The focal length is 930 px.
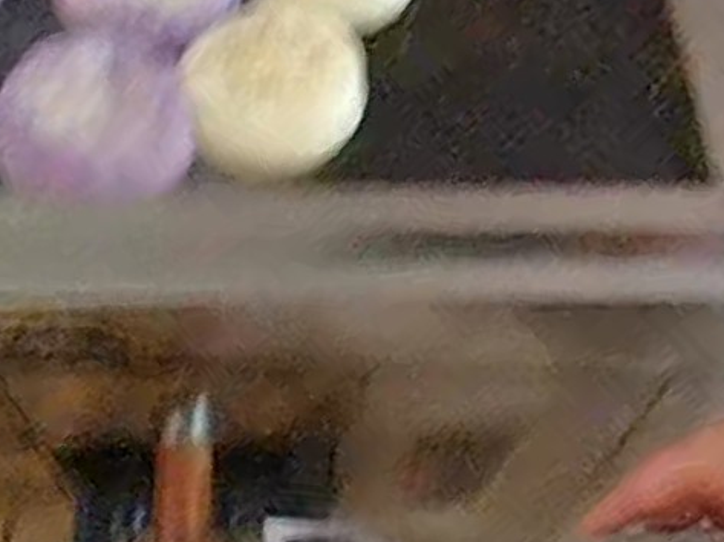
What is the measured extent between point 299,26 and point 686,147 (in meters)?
0.21

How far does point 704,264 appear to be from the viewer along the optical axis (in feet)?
1.54

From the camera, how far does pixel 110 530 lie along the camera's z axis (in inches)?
24.23

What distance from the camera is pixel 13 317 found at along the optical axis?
1.443ft

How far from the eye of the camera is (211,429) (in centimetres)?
53.0

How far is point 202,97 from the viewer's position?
47.7cm

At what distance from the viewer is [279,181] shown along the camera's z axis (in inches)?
18.36

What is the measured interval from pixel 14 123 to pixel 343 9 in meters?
0.18

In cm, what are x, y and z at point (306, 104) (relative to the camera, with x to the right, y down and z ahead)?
(-2.9, -8.4, 48.3)

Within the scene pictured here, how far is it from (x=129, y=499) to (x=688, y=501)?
1.264 feet

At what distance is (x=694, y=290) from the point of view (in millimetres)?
471

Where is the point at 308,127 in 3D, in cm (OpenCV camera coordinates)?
(-2.8, -7.1, 47.6)

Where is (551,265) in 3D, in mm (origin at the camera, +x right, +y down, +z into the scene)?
(93, -2, 470)

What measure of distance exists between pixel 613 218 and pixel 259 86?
188mm

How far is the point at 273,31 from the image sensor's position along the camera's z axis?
502mm

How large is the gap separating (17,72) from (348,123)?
0.17 meters

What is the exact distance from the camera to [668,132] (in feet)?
1.59
